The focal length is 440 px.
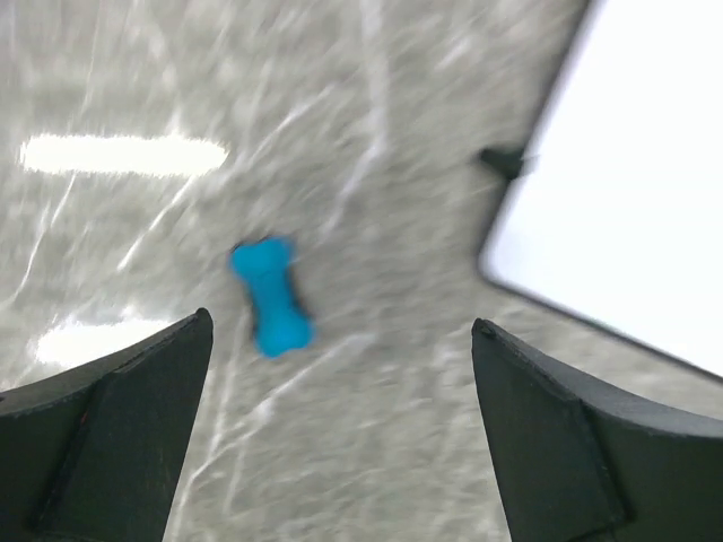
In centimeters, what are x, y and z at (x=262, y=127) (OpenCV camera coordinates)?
(-5.9, -8.9, 26.8)

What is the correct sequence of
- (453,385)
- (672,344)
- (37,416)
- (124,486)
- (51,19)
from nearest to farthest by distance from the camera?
(37,416) < (124,486) < (51,19) < (672,344) < (453,385)

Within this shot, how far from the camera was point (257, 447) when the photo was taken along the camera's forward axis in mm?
309

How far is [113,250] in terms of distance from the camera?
0.850 feet

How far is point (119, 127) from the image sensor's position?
0.811 feet

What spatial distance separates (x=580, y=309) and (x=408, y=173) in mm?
141

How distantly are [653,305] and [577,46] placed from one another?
0.190 meters

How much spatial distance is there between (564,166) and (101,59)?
11.10 inches

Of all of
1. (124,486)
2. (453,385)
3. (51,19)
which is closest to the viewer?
(124,486)

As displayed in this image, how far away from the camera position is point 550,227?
28.7 cm

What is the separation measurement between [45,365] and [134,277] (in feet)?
0.244

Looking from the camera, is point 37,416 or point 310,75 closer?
point 37,416

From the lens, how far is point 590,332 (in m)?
0.371

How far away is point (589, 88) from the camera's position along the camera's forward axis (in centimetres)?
28.3

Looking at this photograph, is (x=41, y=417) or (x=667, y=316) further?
(x=667, y=316)

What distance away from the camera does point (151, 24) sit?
242mm

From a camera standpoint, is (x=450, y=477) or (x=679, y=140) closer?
(x=679, y=140)

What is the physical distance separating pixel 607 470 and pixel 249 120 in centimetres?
25.4

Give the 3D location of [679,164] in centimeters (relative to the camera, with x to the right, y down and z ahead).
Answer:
(19.2, -6.6, 26.2)

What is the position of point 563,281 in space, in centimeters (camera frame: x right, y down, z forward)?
(13.0, 0.5, 28.2)

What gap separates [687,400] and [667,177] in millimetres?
271

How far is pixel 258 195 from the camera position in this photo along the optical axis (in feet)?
0.903

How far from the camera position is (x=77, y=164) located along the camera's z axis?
0.245 metres
